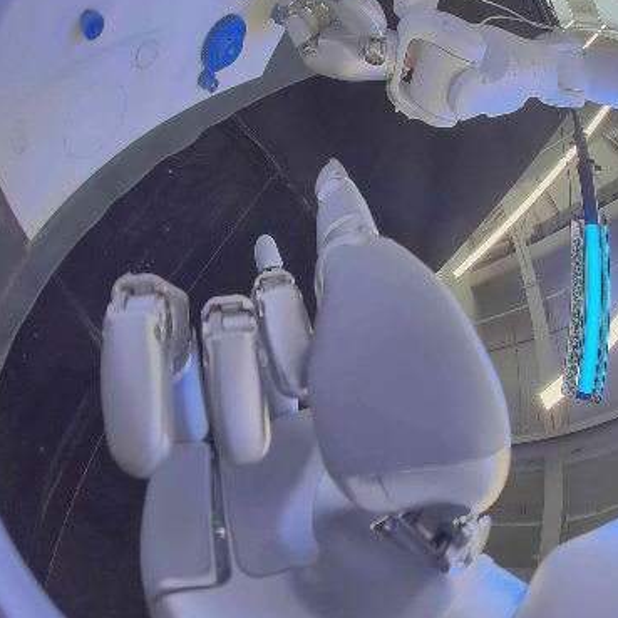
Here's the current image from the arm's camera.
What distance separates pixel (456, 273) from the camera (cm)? 227.0
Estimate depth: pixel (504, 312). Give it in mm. 2104
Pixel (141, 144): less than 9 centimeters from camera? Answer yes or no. No
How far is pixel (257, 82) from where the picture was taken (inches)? 13.2
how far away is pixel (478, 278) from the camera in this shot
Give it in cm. 240.7
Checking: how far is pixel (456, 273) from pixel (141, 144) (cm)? 282.0
